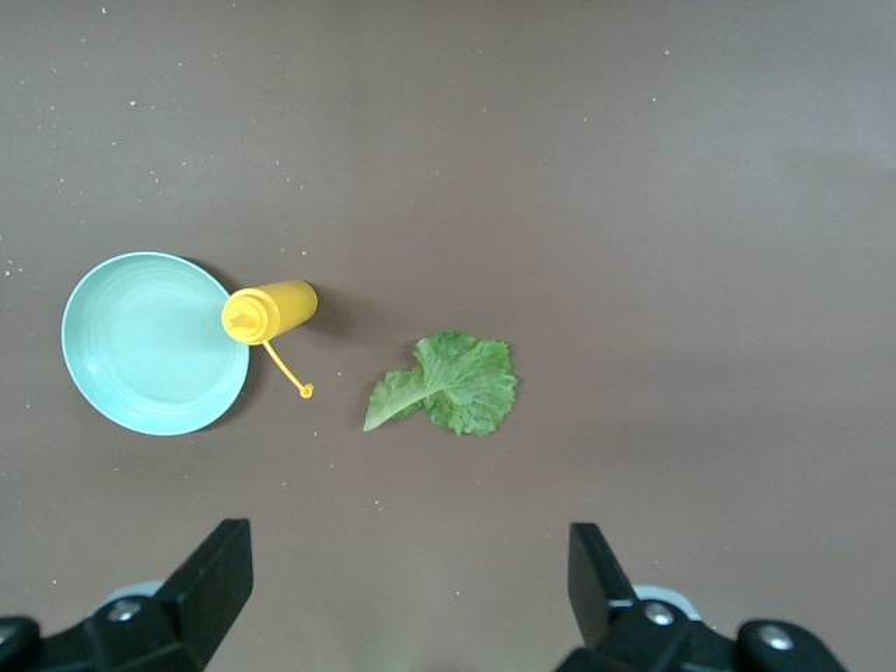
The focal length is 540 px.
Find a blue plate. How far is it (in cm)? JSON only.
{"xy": [154, 360], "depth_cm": 59.2}
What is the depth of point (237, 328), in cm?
43.5
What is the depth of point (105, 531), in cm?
63.7
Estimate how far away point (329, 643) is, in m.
0.665
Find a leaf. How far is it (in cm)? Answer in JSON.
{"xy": [462, 381], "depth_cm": 58.4}
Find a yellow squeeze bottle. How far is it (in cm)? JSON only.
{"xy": [256, 314], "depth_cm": 43.6}
